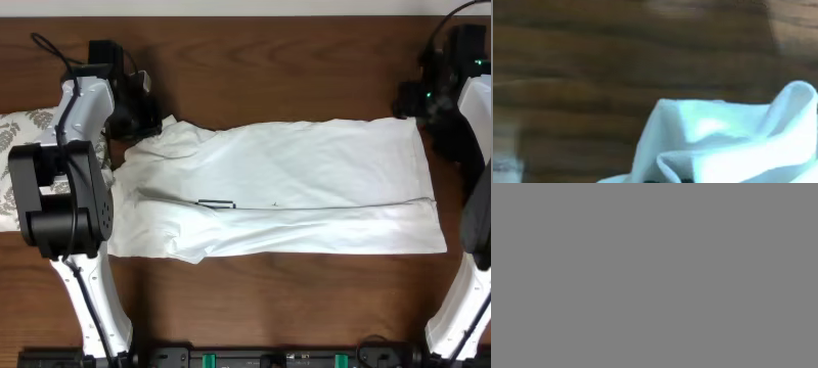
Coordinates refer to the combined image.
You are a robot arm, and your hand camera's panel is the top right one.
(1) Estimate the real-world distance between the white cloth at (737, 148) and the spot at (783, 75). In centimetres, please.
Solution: Approx. 3.2 cm.
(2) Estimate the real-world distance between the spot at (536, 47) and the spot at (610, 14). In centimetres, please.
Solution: Approx. 2.0 cm.
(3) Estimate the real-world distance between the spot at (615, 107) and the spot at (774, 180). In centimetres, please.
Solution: Approx. 5.2 cm.
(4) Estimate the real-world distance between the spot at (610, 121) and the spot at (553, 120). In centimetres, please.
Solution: Approx. 1.6 cm.
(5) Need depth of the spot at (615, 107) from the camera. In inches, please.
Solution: Approx. 4.0 in.
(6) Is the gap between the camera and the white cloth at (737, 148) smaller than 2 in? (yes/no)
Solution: No.
